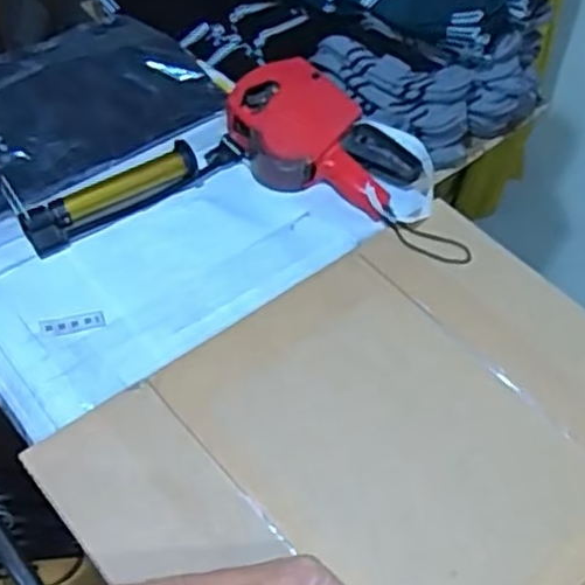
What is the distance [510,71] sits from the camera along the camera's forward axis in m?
1.089

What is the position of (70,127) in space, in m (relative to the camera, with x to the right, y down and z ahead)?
(-0.255, -0.189, 0.930)

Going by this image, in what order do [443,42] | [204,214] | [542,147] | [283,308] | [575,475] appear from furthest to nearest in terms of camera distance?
1. [542,147]
2. [443,42]
3. [204,214]
4. [283,308]
5. [575,475]

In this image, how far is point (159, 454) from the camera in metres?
0.652

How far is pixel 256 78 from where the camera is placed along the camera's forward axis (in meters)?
0.909

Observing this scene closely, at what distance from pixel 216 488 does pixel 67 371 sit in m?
0.179

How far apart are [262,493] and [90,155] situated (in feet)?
1.534

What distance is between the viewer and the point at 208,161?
0.882 metres

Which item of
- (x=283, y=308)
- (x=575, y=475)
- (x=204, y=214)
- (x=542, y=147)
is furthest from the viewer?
(x=542, y=147)

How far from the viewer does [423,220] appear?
33.35 inches

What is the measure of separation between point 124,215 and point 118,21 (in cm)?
36.8

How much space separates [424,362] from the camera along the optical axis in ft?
2.364

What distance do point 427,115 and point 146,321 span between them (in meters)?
0.505

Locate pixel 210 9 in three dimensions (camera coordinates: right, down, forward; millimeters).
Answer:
(-121, -413, 1213)

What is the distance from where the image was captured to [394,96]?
3.497 ft

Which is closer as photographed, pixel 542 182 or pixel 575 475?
pixel 575 475

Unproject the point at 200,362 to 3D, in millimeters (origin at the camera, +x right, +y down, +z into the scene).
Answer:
(-82, 63, 715)

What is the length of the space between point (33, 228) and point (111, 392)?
0.199 meters

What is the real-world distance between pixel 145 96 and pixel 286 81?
180 millimetres

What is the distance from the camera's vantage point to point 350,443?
657mm

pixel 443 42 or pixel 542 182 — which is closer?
pixel 443 42

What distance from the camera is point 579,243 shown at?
1838 millimetres
